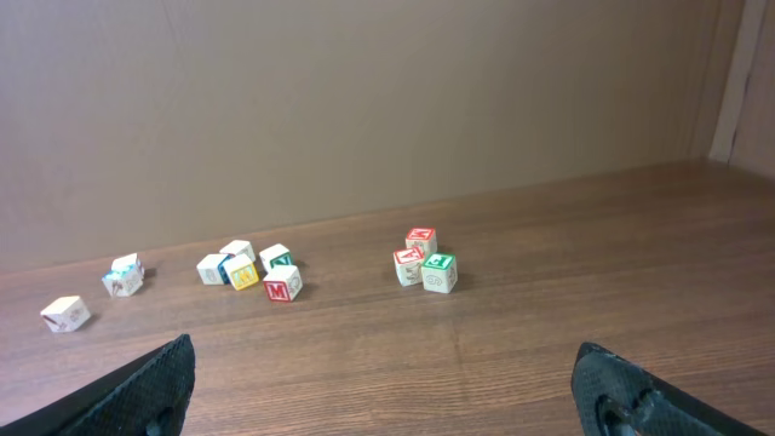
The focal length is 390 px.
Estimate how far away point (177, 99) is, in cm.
55.7
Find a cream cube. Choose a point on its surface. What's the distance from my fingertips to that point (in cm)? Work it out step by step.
Where the fingertips would meet: pixel (382, 361), depth ~ 9.5 cm
Cream cube: pixel (65, 314), depth ~ 46.1 cm
Ahead = object depth - fingertip depth = 46.1 - 9.5 = 36.6 cm
Right of the fingertips ~ -37.6 cm
Down from the fingertips ~ 8.0 cm
Straight-line distance = sqrt(ahead**2 + right**2 + down**2) = sqrt(36.6**2 + (-37.6)**2 + 8.0**2) = 53.1 cm
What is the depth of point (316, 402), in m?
0.318
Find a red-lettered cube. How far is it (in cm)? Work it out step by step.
Pixel: (283, 284)
Edges: (264, 283), (302, 283)
Size in pixels = 302 - 264 = 38 px
Physical size ~ 4.2 cm
Distance = focal length * physical size / size in pixels = 390 * 4.2 / 38 = 43.1 cm
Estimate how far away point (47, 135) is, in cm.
56.7
